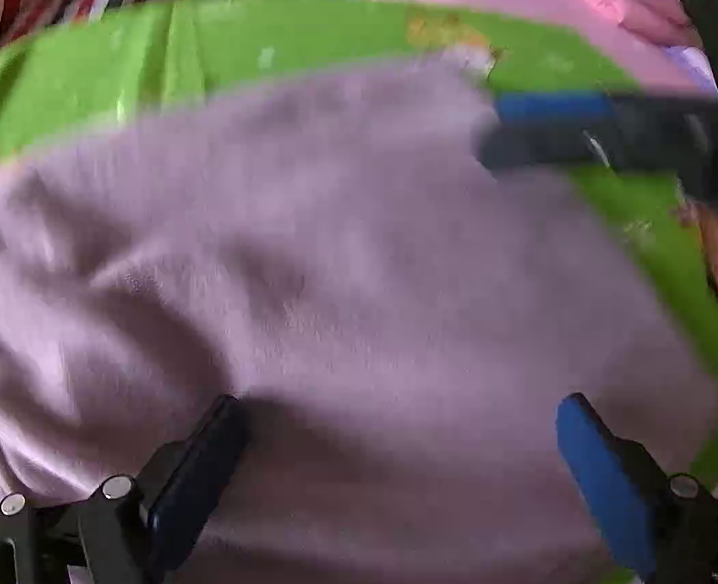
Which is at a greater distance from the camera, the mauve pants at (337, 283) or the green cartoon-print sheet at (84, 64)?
Looks like the green cartoon-print sheet.
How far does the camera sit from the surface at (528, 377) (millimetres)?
Its depth is about 128 mm.
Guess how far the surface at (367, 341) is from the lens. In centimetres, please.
Roughly 12.5 cm from the viewpoint.
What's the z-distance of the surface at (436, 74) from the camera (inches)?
Roughly 9.3 in from the viewpoint.
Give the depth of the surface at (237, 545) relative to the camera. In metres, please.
0.092 m, roughly.
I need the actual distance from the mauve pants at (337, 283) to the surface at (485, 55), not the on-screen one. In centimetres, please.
My estimate is 35.6 cm.
